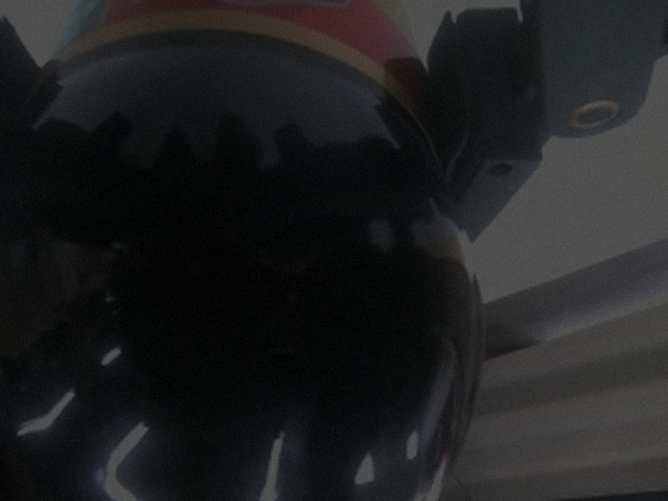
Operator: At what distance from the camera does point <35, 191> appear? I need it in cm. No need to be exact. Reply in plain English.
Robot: The camera is separated from point <35, 191> by 5 centimeters.
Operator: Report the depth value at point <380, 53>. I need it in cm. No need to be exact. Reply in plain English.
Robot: The z-distance from the camera to point <380, 53> is 8 centimeters.
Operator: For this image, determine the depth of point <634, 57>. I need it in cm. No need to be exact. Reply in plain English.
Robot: Along the camera's viewing axis, point <634, 57> is 6 centimeters out.
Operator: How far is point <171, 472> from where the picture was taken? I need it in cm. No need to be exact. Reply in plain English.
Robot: From where the picture was taken, point <171, 472> is about 4 centimeters away.
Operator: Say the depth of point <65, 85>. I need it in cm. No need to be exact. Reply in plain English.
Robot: The distance from the camera to point <65, 85> is 6 centimeters.
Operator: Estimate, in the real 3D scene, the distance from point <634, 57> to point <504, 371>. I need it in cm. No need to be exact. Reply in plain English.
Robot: The real-world distance between point <634, 57> and point <504, 371> is approximately 162 centimeters.
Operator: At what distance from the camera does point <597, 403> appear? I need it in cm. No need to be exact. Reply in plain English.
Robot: The depth of point <597, 403> is 134 centimeters.
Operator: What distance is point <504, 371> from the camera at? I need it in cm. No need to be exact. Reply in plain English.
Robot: Point <504, 371> appears at a camera distance of 157 centimeters.
